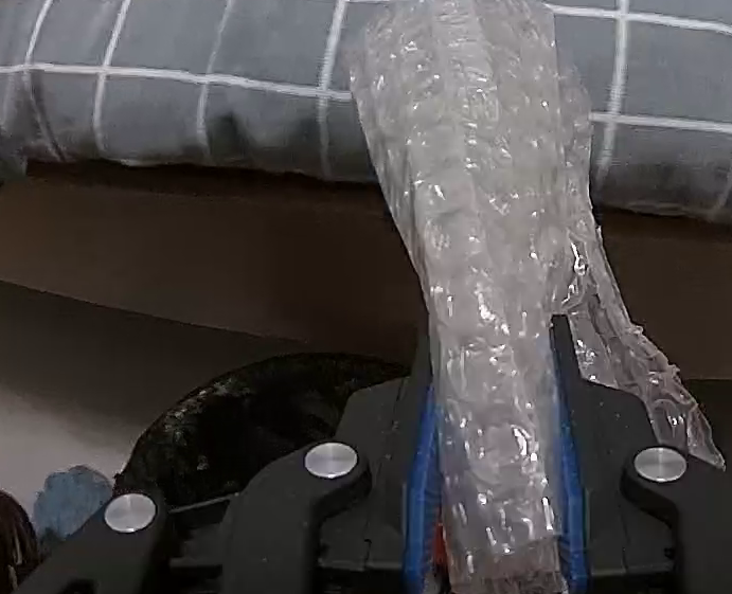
[request] How far into the scene is pixel (315, 282), counting from the camera (cm)? Roughly is fine. Write numbers in words.
[reply] Thirty-six centimetres
[request] Based on this photo, what's the distance between pixel (425, 149) and pixel (511, 549) (cm)? Roughly is fine. Write numbers in words.
[reply] Eight centimetres
[request] More than 7 centimetres between the camera and pixel (425, 149)?
[reply] Yes
[request] Can you measure pixel (480, 159) to pixel (85, 317) (cm)? Roughly is fine. Write numbers in words.
[reply] Seventy-eight centimetres
[request] Please give distance of pixel (315, 282) from pixel (626, 460). Use cm. Roughly is fine. Write numbers in words.
[reply] Thirty centimetres
